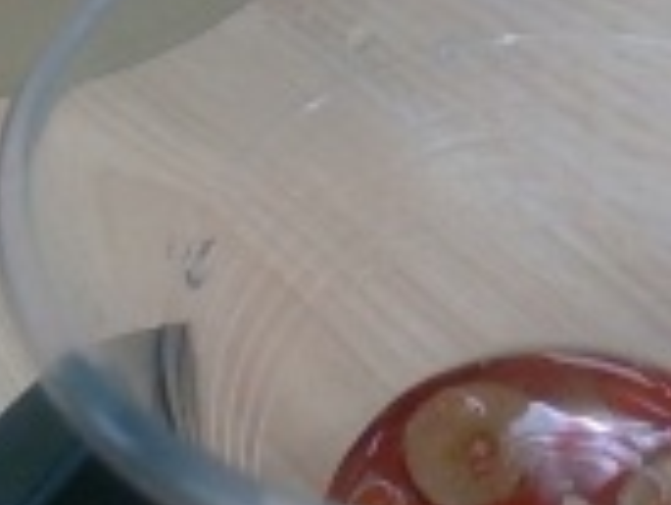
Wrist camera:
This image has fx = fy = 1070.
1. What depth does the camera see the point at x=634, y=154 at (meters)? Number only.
0.133
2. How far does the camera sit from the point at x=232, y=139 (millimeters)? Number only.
103
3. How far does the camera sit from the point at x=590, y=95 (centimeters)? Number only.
12.4
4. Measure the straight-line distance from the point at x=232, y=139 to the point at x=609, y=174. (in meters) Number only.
0.057
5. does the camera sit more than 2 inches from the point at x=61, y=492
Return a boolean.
true
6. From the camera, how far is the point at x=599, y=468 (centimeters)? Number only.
10.7
